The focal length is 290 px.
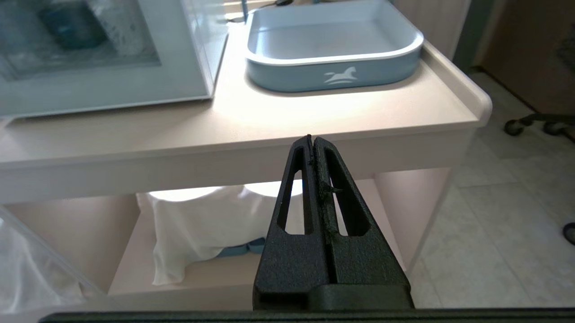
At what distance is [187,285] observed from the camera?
0.782 m

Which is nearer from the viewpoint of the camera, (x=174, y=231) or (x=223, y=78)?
(x=223, y=78)

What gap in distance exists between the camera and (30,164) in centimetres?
44.2

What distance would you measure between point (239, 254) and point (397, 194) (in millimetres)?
468

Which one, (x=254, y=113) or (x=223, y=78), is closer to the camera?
(x=254, y=113)

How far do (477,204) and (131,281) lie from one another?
4.734 ft

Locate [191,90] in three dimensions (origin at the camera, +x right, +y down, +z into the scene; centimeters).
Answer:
(-16.3, -12.1, 49.0)

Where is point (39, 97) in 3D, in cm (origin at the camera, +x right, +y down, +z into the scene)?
(-42.3, -11.1, 49.2)

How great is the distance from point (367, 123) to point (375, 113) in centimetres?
3.2

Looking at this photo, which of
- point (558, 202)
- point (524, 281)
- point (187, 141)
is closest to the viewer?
point (187, 141)

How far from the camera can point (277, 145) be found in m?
0.440

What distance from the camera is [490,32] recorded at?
6.741 feet

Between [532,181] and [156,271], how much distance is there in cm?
170.5

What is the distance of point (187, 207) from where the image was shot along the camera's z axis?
2.288 feet

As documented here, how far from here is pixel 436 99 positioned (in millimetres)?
474

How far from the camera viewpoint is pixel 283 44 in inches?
26.79

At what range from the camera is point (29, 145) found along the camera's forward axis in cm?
46.2

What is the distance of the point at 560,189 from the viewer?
4.556 ft

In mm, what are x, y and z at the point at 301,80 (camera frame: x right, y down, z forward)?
(23, -143, 508)

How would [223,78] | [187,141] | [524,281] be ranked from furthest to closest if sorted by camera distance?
1. [524,281]
2. [223,78]
3. [187,141]

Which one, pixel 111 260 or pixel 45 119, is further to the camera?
pixel 111 260

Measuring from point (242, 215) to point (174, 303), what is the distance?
365mm

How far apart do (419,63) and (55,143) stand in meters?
0.656
